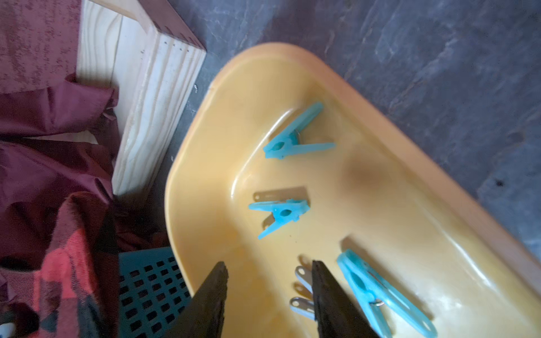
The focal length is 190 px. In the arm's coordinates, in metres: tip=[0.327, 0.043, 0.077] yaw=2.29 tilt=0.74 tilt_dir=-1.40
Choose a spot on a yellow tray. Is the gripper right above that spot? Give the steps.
Yellow tray: pixel (292, 49)
Spot straight below the gripper: (319, 230)
Error right in the picture ≈ 0.011 m (measured parallel to the ground, though from here the point appears left of the landing spot)
Error up in the picture ≈ 0.096 m
Picture right, in the arm's axes = (cos(yaw), sin(yaw)) = (cos(2.29), sin(2.29)) = (-0.659, 0.752)
Picture up, in the arm's axes = (-sin(yaw), cos(yaw)) = (-0.752, -0.659)
Move = error right * picture right + error up * picture up = 0.011 * (-0.659, 0.752) + 0.096 * (-0.752, -0.659) = (-0.079, -0.055) m
New position = tip + move = (0.327, 0.043) + (-0.079, -0.055) = (0.248, -0.012) m
Distance to move = sqrt((-0.079)^2 + (-0.055)^2) = 0.096 m
Lined up (within 0.02 m)? 0.096 >= 0.02, so no
